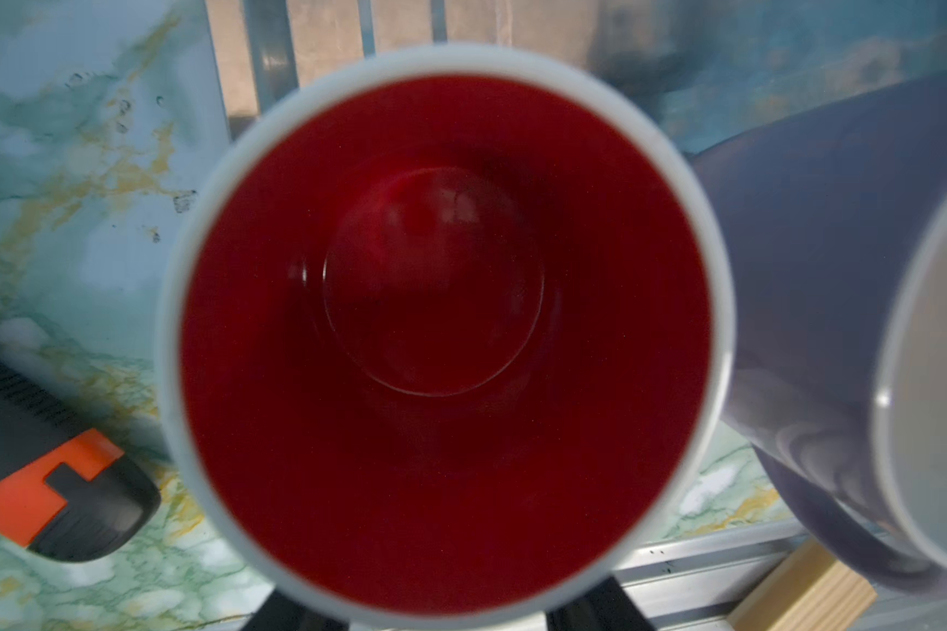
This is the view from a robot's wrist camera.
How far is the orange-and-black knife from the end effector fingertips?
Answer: 12.0 centimeters
